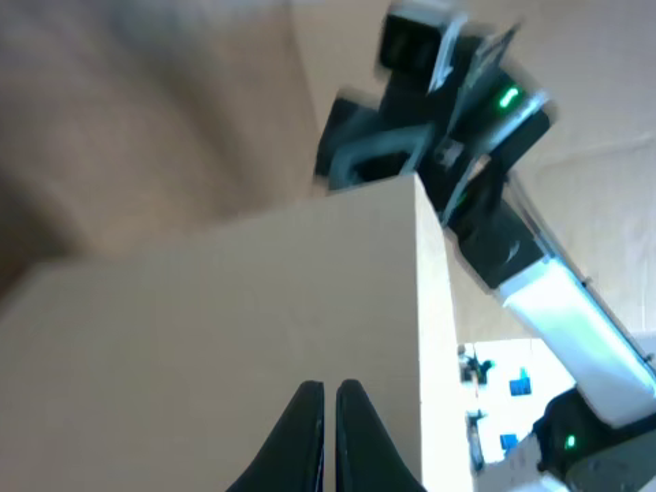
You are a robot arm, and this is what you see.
Question: Pixel (10, 283) is how far from the camera?
Answer: About 0.253 meters from the camera.

Question: whether pixel (290, 125) is farther from the viewer than pixel (600, 466)
Return a boolean.
Answer: True

Question: What's the z-distance of pixel (636, 116) from the camera?
Answer: Close to 0.775 meters.

